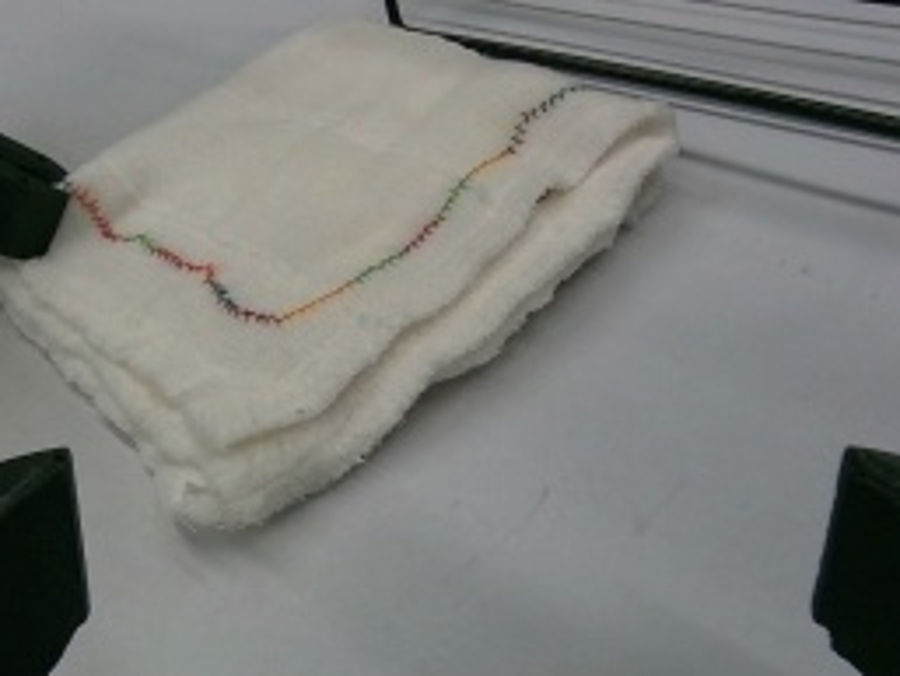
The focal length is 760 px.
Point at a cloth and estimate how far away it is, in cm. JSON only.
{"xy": [323, 236], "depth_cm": 18.3}
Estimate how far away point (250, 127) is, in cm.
21.7
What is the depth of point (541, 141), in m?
0.19
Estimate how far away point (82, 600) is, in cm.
9.0
